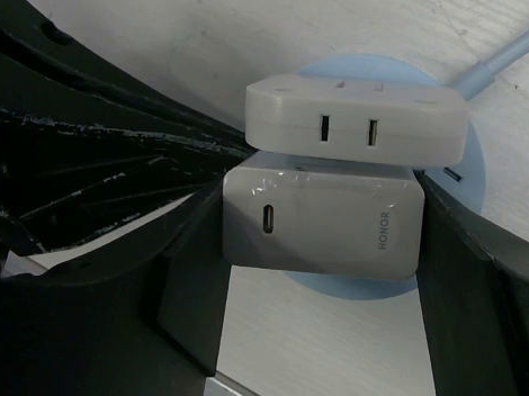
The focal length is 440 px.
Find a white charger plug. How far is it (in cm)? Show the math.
Location: (302, 215)
Endpoints: (223, 205), (420, 227)
Span in pixels = √((420 − 223)² + (227 − 205)²) = 198 px
True span ≈ 5.4 cm
Depth = focal length × true span / span in pixels = 440 × 5.4 / 198 = 12.0 cm
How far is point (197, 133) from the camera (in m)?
0.153
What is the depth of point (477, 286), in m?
0.085
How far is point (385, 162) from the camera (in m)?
0.117
